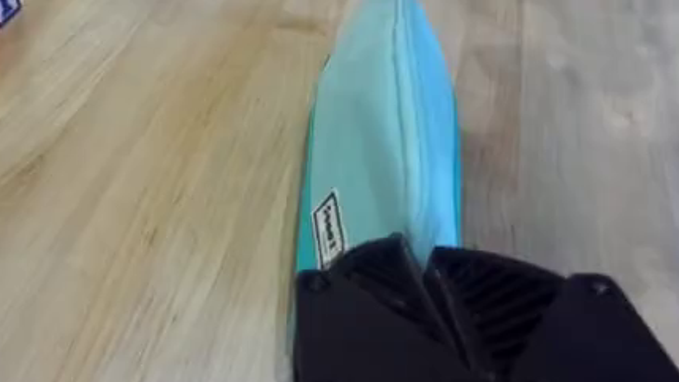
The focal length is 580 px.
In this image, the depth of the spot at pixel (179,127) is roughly 35 cm.
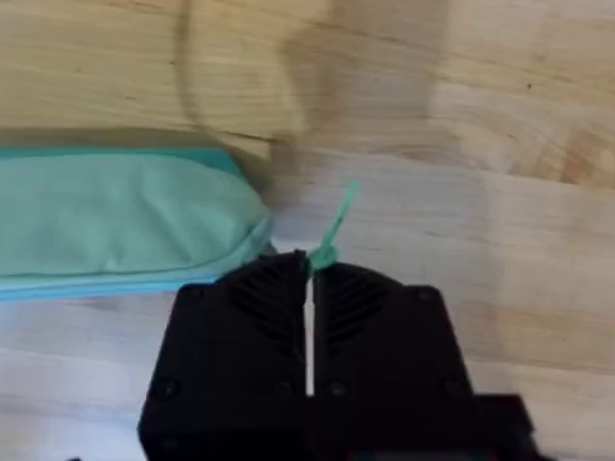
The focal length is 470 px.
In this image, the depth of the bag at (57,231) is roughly 21 cm.
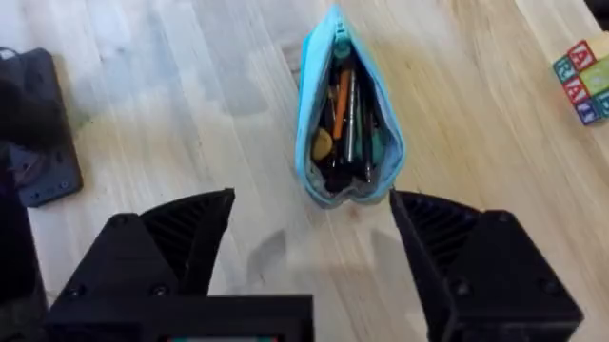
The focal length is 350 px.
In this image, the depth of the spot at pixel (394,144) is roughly 34 cm.
